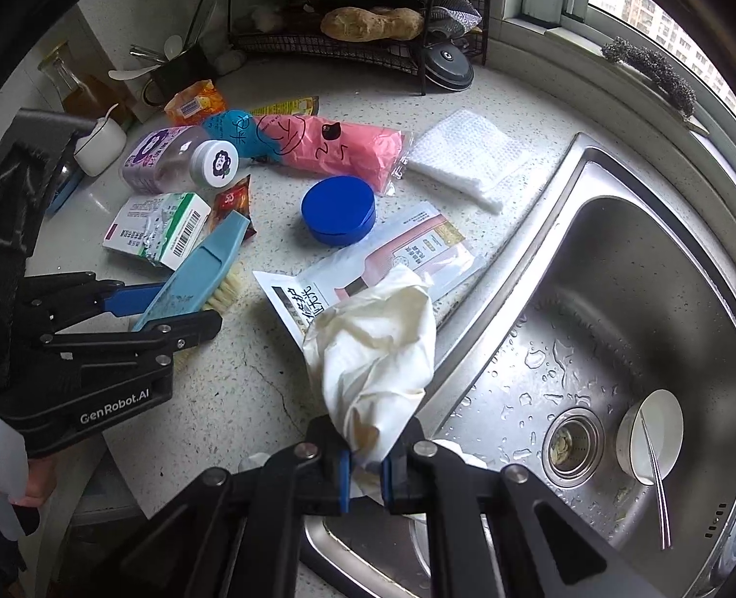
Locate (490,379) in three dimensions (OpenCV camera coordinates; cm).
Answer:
(14.4, 9.3, 31.5)

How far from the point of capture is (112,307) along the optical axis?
0.397 ft

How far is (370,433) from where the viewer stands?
7.1 centimetres

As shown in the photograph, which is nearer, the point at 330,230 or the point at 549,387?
the point at 330,230

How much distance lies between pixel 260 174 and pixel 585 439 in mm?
477

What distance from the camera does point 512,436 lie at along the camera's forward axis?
0.949 ft

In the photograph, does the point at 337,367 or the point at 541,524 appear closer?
the point at 541,524

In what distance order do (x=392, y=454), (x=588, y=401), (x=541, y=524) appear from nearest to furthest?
(x=541, y=524) → (x=392, y=454) → (x=588, y=401)

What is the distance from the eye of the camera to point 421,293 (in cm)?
9.3

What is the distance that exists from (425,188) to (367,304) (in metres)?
0.12

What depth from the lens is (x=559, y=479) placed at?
27.1 cm

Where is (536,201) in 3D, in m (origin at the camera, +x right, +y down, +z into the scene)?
(0.120, -0.071, 0.178)

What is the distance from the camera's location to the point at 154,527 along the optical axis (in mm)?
37

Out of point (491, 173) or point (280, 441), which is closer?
point (280, 441)

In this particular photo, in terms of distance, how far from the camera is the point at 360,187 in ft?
0.55

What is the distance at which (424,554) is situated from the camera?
10.6 cm

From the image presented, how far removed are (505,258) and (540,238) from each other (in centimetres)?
3.7

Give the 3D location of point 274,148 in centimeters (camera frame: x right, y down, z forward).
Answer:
(-7.2, -11.7, 19.9)

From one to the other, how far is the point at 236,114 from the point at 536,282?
25.7 centimetres

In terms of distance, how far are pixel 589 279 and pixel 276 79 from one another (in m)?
0.46

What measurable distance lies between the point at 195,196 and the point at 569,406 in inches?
17.70

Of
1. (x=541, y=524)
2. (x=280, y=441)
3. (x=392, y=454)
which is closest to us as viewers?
(x=541, y=524)

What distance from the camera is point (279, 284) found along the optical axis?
0.489 feet
